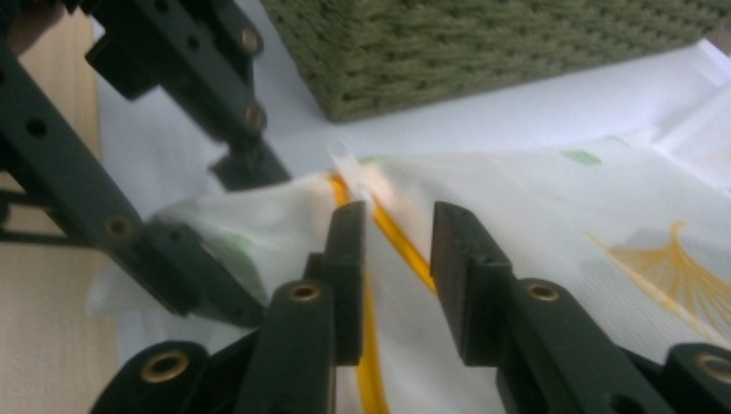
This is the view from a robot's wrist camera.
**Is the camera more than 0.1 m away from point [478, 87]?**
Yes.

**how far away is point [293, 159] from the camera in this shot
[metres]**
Roughly 0.188 m.

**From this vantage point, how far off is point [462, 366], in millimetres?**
Roughly 145 mm.

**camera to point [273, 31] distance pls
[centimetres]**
Roughly 23.3 cm.

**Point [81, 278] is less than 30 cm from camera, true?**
Yes.

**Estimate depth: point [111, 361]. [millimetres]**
Roughly 139 mm.

